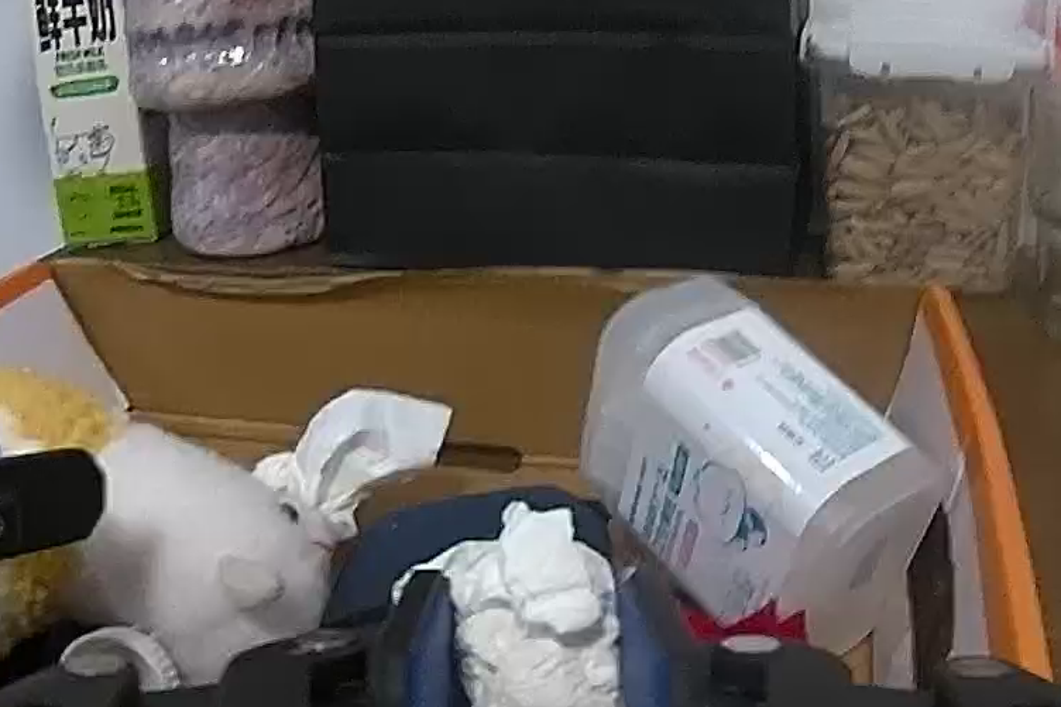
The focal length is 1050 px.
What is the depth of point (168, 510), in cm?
24.1
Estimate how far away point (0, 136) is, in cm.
78.9
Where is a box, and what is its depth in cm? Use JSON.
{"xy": [106, 160], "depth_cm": 63.6}
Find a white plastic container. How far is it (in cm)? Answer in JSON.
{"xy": [732, 452], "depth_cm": 22.8}
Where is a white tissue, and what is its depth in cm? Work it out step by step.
Position in the image: (364, 439)
Endpoints: (321, 407), (384, 478)
Apparent span = √((384 − 321)² + (478 − 407)²) = 95 px
Actual span ≈ 2.9 cm
Distance from the camera = focal length × actual span ÷ apparent span = 1050 × 2.9 ÷ 95 = 32.1 cm
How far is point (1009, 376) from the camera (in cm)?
40.8
